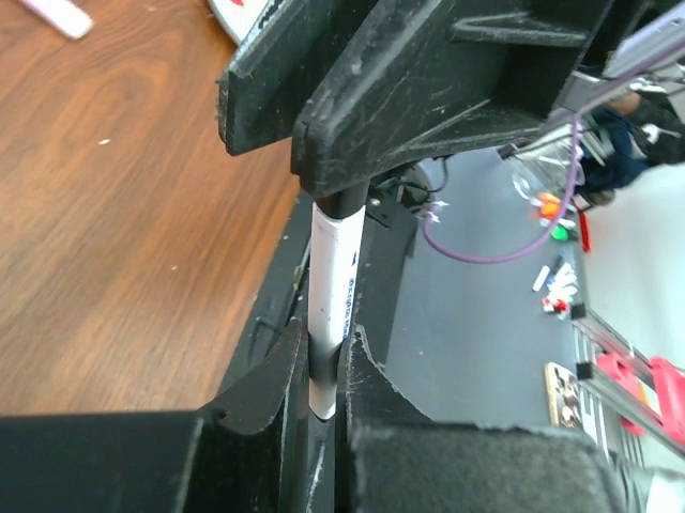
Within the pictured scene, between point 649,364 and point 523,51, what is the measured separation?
0.96 metres

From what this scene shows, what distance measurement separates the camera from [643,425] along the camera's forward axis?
0.74m

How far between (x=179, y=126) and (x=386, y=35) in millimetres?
355

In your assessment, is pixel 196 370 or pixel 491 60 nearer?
pixel 491 60

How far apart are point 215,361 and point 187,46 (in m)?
0.31

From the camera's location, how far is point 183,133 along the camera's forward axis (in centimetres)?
36.8

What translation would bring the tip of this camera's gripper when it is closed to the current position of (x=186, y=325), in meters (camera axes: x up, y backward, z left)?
(-0.025, -0.163, 0.114)

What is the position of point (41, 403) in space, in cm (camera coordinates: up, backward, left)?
(-8.4, -24.1, 18.0)

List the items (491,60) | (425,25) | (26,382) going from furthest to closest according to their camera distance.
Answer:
1. (26,382)
2. (491,60)
3. (425,25)

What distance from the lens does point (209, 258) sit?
0.34 m

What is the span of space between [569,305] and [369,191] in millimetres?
464

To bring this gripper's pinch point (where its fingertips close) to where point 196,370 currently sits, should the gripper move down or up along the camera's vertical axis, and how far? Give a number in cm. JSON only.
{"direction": "down", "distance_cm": 5.7}

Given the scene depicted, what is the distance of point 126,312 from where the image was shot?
0.945 ft

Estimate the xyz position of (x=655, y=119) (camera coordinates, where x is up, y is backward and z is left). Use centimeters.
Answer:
(40.5, -118.4, -87.9)

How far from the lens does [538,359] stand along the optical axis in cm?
61.3

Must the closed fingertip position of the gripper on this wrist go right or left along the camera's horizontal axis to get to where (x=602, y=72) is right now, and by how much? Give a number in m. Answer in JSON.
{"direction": "right", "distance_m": 0.076}

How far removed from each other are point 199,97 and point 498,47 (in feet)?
1.20

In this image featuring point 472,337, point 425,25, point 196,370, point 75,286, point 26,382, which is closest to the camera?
point 425,25

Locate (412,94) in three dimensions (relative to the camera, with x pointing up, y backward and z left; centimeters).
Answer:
(2.8, -7.1, -1.1)

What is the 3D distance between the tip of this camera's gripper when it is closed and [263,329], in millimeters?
217

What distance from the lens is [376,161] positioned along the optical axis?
0.07 metres

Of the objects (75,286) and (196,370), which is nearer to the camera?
(75,286)

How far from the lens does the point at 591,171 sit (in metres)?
1.28

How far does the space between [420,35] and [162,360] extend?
0.950 feet

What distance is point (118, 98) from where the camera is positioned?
33.9cm

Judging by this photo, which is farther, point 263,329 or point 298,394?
point 263,329

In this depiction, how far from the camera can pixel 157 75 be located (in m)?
0.37
